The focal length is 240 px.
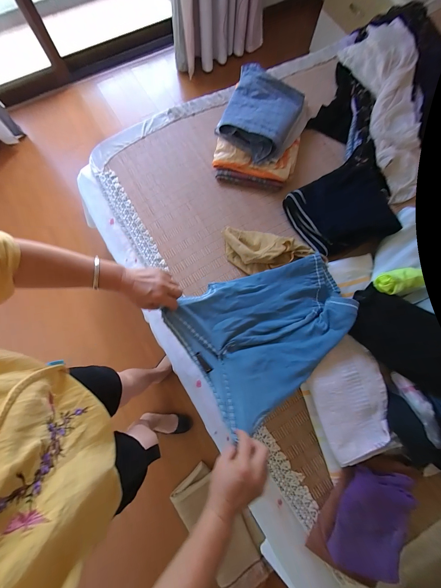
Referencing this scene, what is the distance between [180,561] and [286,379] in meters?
0.36

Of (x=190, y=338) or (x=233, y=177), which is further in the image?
(x=233, y=177)

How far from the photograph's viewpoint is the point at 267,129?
0.71 metres

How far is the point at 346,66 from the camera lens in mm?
961

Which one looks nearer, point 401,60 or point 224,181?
point 224,181

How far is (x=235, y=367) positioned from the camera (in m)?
0.53

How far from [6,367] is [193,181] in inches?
28.09

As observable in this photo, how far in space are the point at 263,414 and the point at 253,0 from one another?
236.5 cm

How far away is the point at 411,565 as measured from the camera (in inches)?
22.54

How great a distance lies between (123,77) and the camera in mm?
1536

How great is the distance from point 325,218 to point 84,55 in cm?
203.5

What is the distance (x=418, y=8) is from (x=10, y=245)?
184.5 cm

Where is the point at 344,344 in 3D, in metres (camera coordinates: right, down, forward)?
(0.313, 0.129, 0.597)

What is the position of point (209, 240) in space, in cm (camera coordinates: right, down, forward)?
(-3.4, -16.5, 73.2)

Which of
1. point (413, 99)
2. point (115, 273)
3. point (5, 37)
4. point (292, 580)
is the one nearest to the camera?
point (115, 273)

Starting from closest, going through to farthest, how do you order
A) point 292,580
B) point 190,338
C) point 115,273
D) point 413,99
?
point 115,273 < point 190,338 < point 292,580 < point 413,99

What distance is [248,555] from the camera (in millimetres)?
971

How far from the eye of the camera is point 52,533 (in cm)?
20.5

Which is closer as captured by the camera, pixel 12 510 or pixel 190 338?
pixel 12 510

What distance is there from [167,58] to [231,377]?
240.6 centimetres

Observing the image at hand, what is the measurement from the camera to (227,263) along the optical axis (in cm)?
71.6

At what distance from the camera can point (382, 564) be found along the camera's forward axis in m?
0.52

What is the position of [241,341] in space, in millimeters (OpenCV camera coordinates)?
(50, 115, 574)
